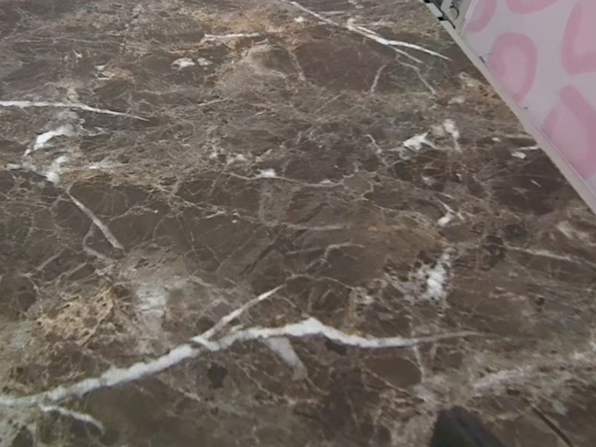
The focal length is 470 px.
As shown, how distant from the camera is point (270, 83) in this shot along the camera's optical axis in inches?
12.16

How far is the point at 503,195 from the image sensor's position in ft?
0.928

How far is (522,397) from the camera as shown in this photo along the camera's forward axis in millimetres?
214

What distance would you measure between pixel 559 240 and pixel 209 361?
188 millimetres

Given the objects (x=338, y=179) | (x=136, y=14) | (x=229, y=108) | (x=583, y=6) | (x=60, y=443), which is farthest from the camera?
(x=583, y=6)

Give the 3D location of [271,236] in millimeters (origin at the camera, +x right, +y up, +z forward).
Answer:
(-15, -5, 236)

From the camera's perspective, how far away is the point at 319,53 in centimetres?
34.1

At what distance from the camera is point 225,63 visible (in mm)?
315

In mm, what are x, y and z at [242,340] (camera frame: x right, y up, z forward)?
(-25, -45, 201)

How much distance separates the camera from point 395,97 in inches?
12.68

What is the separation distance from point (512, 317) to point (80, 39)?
30.4 cm

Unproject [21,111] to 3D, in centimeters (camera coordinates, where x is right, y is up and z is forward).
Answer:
(-16.8, 6.3, 25.2)

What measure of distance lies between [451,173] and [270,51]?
0.144m

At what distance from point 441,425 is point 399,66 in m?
0.284

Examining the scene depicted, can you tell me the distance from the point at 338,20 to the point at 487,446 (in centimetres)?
33.8

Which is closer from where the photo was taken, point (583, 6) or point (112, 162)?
point (112, 162)

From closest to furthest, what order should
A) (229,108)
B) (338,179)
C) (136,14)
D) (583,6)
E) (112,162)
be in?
1. (112,162)
2. (338,179)
3. (229,108)
4. (136,14)
5. (583,6)

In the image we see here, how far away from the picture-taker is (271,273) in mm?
223

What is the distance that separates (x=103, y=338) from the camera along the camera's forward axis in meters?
0.187

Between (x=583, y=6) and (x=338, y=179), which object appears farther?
(x=583, y=6)

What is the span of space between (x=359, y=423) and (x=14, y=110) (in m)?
0.242

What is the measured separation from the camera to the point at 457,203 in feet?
0.894

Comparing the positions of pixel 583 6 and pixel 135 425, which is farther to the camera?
pixel 583 6
